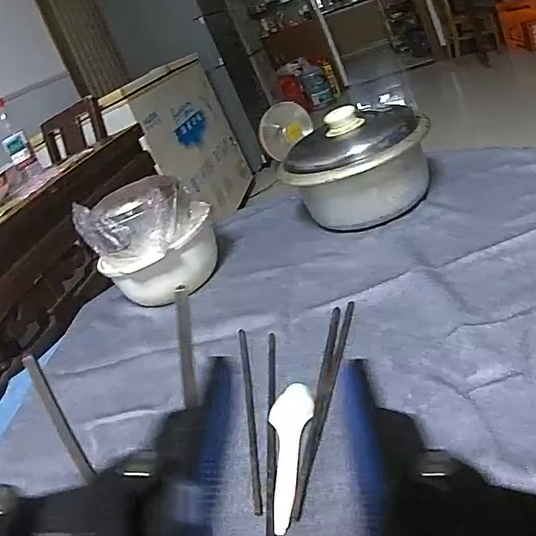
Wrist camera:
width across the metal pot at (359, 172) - 19.6 cm
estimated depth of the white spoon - 39.3 cm
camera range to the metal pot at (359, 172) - 57.2 cm
